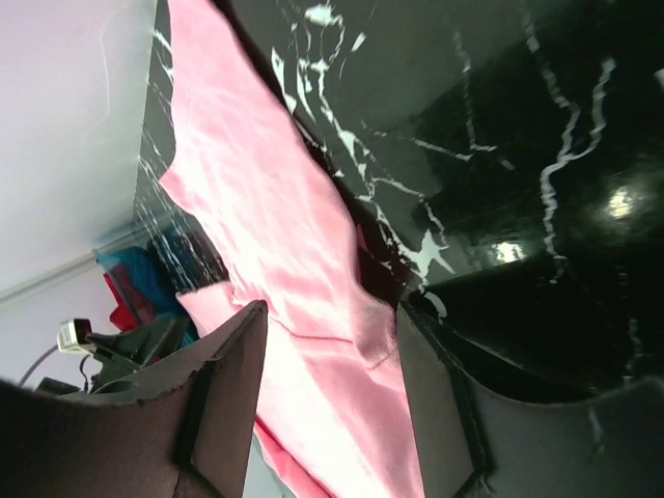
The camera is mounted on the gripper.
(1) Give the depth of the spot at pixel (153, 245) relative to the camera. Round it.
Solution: Roughly 66 cm
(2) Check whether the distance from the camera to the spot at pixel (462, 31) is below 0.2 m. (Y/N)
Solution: Y
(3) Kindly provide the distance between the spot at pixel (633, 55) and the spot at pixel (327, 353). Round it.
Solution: Roughly 17 cm
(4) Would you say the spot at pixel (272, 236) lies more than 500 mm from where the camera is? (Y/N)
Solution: N
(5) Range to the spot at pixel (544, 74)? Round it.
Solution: Roughly 8 cm
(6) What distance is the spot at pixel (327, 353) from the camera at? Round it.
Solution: Roughly 20 cm
